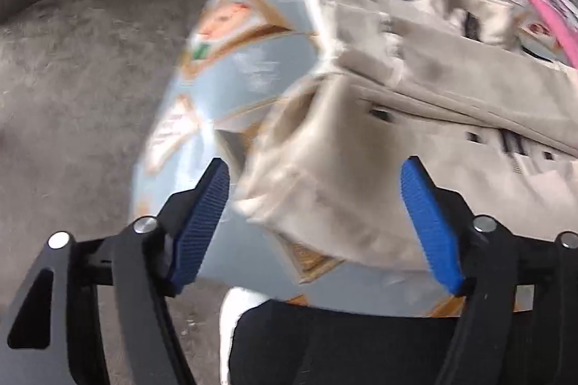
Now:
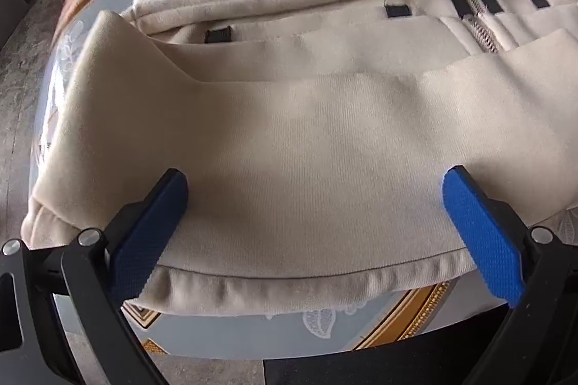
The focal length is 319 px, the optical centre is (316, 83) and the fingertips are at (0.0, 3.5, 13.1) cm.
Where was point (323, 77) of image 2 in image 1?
[442, 161]
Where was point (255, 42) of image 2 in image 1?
[405, 129]
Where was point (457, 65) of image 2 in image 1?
[503, 173]
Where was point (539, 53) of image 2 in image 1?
[545, 181]
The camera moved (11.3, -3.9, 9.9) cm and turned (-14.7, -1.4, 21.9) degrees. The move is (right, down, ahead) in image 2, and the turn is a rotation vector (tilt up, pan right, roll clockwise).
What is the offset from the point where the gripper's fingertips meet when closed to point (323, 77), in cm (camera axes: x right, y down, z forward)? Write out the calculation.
In image 1: (442, 161)
Lens distortion: too large to triangulate
Estimated depth ≈ 15.0 cm
Right of the camera = (x - centre x) * depth / focal length = (323 - 316) * 15.0 / 319 = 0.3 cm
Down from the camera = (y - centre y) * depth / focal length = (77 - 83) * 15.0 / 319 = -0.3 cm
From the fingertips = (right, down, depth) - fingertips = (0.3, -0.3, 15.0) - (0.0, 3.5, 13.1) = (0.3, -3.8, 1.9) cm
Is that point where the fingertips would close? no
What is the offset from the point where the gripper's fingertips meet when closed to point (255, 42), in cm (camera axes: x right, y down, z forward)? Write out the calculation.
In image 1: (405, 129)
Lens distortion: small
Without the rotation = (405, 129) rotated by (14.7, 1.4, -21.9) degrees = (409, 10)
Parallax in x = 409 - 255 = 154 px
Pixels from centre = 409 - 316 = 93 px
Depth = (focal length * move right - pixels from centre * move ahead) / parallax = (319 * 11.3 - 93 * 9.9) / 154 = (3604.7 - 920.7) / 154 = 2684 / 154 = 17.4 cm
Right of the camera = (x - centre x) * depth / focal length = (255 - 316) * 17.4 / 319 = -3.3 cm
Down from the camera = (y - centre y) * depth / focal length = (42 - 83) * 17.4 / 319 = -2.2 cm
From the fingertips = (right, down, depth) - fingertips = (-3.3, -2.2, 17.4) - (0.0, 3.5, 13.1) = (-3.3, -5.7, 4.3) cm
Is that point where the fingertips would close? no
